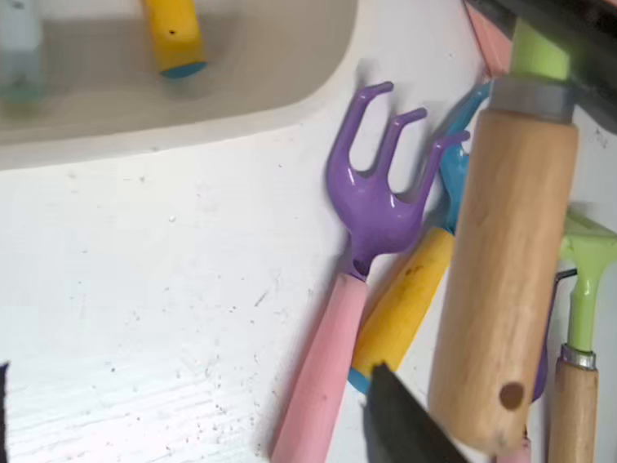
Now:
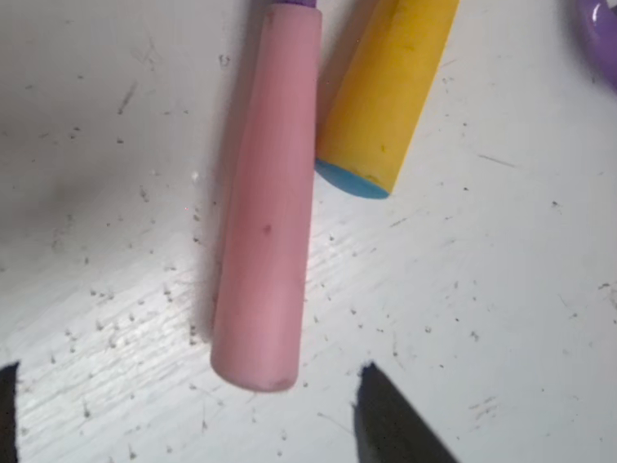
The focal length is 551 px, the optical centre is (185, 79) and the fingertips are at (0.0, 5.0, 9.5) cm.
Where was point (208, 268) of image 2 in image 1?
[275, 411]
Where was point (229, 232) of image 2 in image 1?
[297, 394]
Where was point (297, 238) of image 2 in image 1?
[335, 406]
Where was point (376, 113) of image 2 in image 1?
[383, 349]
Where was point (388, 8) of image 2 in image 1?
[397, 295]
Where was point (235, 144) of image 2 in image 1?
[310, 344]
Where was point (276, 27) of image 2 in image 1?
[343, 284]
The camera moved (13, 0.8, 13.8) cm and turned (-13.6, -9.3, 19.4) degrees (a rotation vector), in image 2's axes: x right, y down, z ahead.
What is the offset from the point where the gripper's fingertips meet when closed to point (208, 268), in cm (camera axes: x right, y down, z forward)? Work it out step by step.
In image 1: (275, 411)
Lens distortion: small
With the camera's turn undone = (275, 411) rotated by (13.6, 9.3, -19.4) degrees = (436, 208)
Parallax in x = 436 - 208 = 228 px
Pixels from centre = 436 - 185 = 251 px
Depth = (focal length × move right - pixels from centre × move ahead) / parallax = (551 × 13 - 251 × 13.8) / 228 = (7163 - 3463.8) / 228 = 3699.2 / 228 = 16.2 cm
Right of the camera ≈ 0.7 cm
Down from the camera ≈ 5.2 cm
Offset = (right, down, depth) - fingertips = (0.7, 5.2, 16.2) - (0.0, 5.0, 9.5) = (0.7, 0.2, 6.7) cm
If I closed now, would that point be between the fingertips? no
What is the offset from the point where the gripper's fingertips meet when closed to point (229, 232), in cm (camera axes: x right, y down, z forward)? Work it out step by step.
In image 1: (297, 394)
Lens distortion: small
With the camera's turn undone = (297, 394) rotated by (13.6, 9.3, -19.4) degrees = (454, 188)
Parallax in x = 454 - 229 = 225 px
Pixels from centre = 454 - 185 = 269 px
Depth = (focal length × move right - pixels from centre × move ahead) / parallax = (551 × 13 - 269 × 13.8) / 225 = (7163 - 3712.2) / 225 = 3450.8 / 225 = 15.3 cm
Right of the camera ≈ 1.2 cm
Down from the camera ≈ 4.0 cm
Offset = (right, down, depth) - fingertips = (1.2, 4.0, 15.3) - (0.0, 5.0, 9.5) = (1.2, -1.0, 5.8) cm
If I closed now, would that point be between the fingertips? no
